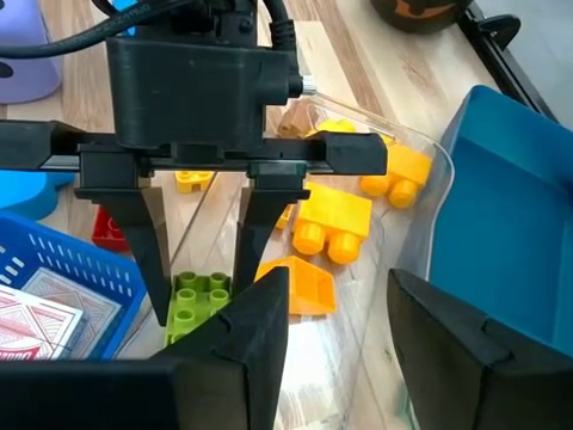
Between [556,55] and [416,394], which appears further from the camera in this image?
[556,55]

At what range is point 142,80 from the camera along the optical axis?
131mm

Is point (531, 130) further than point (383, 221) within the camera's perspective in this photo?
Yes

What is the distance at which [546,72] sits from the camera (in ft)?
7.564

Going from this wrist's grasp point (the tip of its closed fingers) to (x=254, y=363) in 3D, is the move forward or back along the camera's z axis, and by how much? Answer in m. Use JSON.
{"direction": "back", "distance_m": 0.045}

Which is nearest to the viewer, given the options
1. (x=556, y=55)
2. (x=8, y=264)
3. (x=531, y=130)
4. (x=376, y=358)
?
(x=8, y=264)

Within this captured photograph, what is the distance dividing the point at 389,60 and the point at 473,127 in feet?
0.475

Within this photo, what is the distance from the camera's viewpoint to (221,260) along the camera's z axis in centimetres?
33.7

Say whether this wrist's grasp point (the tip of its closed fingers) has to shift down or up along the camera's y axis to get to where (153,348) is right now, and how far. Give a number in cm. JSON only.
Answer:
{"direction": "down", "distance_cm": 8.0}

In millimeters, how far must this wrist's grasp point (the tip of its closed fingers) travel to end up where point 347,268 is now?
253

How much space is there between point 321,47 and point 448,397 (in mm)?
496

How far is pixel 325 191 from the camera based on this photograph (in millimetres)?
347

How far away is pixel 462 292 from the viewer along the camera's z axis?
14.51 inches

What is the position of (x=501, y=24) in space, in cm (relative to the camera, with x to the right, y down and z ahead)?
(31.9, -28.1, 55.7)

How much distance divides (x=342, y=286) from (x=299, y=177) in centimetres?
18.3

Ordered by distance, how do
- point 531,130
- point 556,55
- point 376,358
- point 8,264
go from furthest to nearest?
point 556,55 > point 531,130 > point 376,358 > point 8,264

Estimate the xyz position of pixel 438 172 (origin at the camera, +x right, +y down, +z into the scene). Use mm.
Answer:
(138, -38, 345)

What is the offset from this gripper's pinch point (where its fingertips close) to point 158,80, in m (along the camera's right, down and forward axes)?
(-0.058, -0.064, 0.022)

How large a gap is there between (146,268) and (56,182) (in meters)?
0.187

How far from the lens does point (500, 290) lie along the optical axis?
0.378m

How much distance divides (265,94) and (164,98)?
0.034 meters

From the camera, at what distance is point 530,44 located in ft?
7.933

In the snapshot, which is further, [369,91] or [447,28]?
[447,28]

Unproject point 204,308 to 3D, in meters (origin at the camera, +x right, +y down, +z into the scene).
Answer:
(-0.041, 0.047, 0.195)

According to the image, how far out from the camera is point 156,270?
19.0cm

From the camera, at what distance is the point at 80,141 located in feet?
0.600

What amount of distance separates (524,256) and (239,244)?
1.150 ft
